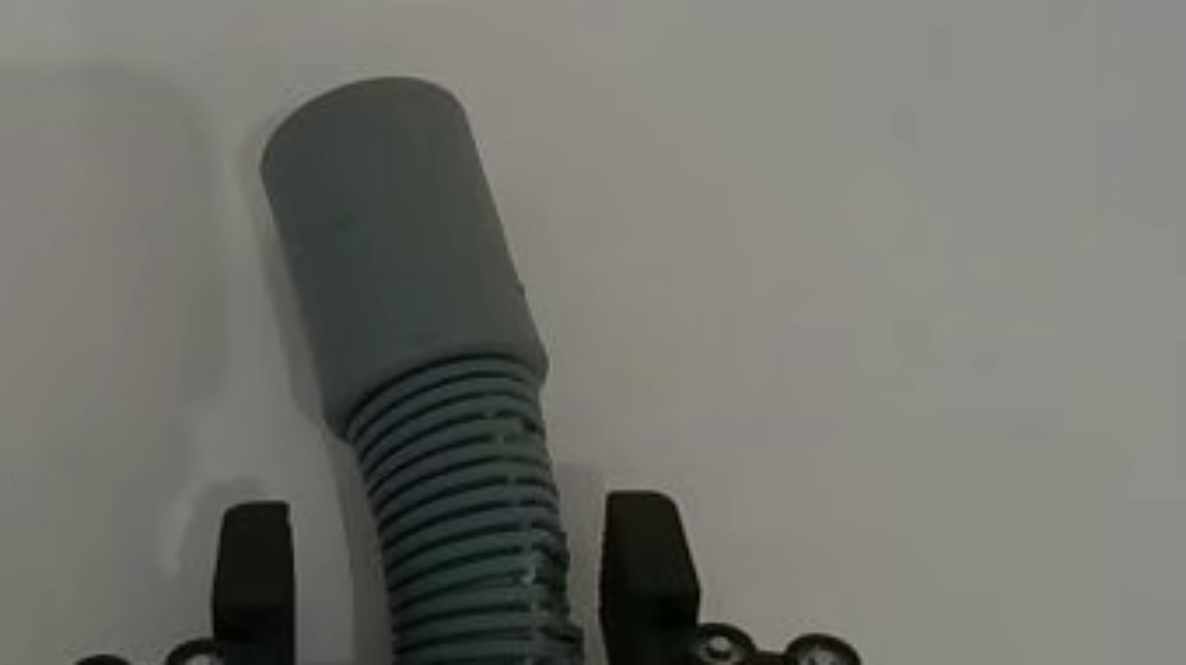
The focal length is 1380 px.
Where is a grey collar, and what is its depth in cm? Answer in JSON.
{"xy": [393, 250], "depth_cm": 16.0}
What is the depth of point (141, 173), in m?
0.171
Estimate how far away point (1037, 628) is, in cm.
16.3
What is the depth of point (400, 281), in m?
0.159
